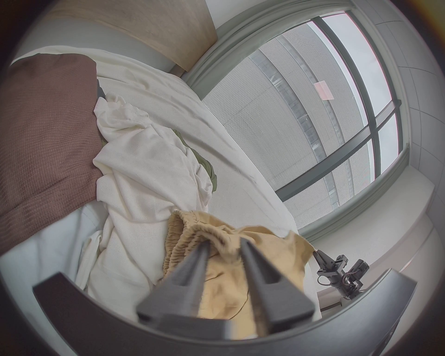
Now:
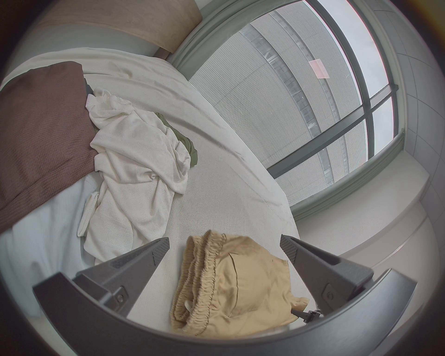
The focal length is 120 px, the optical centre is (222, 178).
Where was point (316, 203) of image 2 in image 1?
[324, 226]
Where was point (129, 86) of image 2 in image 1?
[146, 98]
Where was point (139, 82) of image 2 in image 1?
[156, 95]
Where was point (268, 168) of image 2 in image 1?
[276, 192]
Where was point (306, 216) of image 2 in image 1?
[314, 239]
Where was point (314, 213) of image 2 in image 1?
[321, 237]
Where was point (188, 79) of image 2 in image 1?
[201, 99]
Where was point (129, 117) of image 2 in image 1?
[146, 132]
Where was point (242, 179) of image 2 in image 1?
[257, 205]
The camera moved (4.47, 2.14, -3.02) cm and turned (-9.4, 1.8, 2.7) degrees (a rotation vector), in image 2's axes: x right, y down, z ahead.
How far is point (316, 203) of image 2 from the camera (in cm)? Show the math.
In image 1: (324, 226)
Lens distortion: too large to triangulate
Depth ≈ 149.8 cm
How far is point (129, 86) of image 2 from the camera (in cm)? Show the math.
In image 1: (146, 98)
Lens distortion: too large to triangulate
Depth ≈ 24.3 cm
